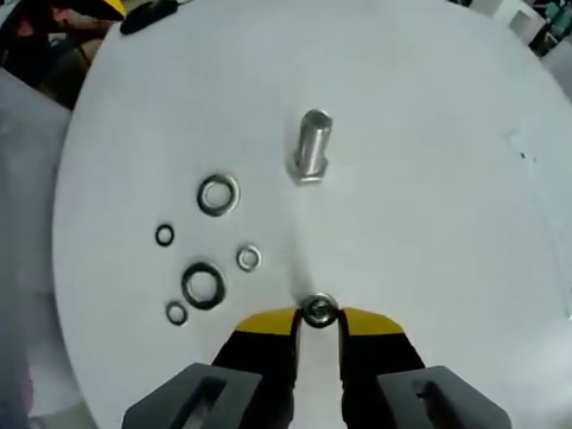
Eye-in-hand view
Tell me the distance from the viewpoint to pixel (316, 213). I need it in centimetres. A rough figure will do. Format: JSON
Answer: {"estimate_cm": 19}
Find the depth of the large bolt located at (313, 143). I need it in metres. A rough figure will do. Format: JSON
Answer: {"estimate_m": 0.16}
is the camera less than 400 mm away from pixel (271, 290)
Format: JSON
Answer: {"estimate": true}
